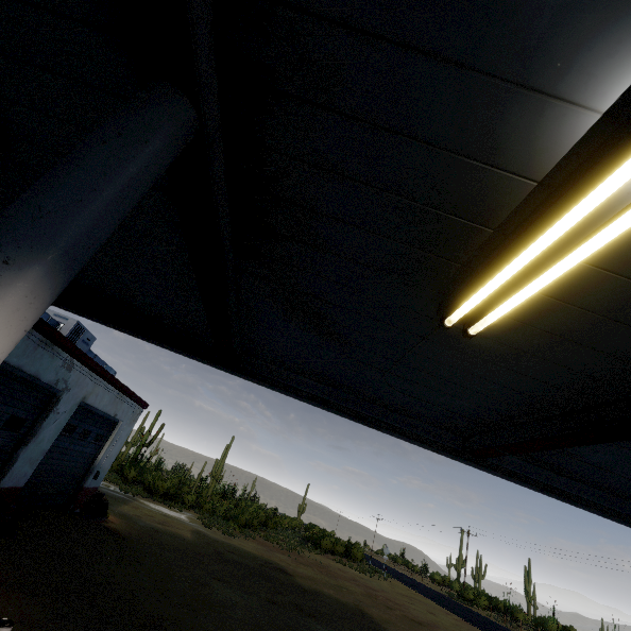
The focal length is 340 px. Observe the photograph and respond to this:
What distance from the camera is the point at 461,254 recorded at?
6.79ft

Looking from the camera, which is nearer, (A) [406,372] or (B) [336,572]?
(A) [406,372]

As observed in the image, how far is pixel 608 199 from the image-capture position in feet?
4.64

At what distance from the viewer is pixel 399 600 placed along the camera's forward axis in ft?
77.5

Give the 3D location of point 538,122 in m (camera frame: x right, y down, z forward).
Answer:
(0.89, -0.78, 1.36)

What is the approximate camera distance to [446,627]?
65.7 feet

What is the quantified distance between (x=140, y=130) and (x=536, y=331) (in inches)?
106

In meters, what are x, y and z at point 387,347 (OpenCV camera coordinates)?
(0.71, 0.31, 3.41)

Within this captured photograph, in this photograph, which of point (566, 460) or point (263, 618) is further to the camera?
point (263, 618)

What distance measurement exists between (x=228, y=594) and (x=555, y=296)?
12713 mm

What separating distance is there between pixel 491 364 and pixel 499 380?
0.31 metres

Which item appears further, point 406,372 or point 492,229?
point 406,372

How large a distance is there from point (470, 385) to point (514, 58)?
9.66ft

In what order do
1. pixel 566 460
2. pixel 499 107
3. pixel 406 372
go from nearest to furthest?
1. pixel 499 107
2. pixel 406 372
3. pixel 566 460

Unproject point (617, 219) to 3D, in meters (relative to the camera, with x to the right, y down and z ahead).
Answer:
(1.25, -0.40, 1.41)

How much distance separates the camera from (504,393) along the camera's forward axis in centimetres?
343

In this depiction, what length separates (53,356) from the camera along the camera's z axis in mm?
8159

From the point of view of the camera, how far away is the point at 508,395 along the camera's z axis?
3.44m

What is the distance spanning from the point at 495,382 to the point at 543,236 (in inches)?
83.0

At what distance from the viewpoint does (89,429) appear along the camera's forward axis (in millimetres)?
11382

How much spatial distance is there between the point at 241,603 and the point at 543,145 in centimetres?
1294

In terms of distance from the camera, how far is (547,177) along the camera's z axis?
1.53 metres

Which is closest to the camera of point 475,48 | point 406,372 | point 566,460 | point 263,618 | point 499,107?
point 475,48
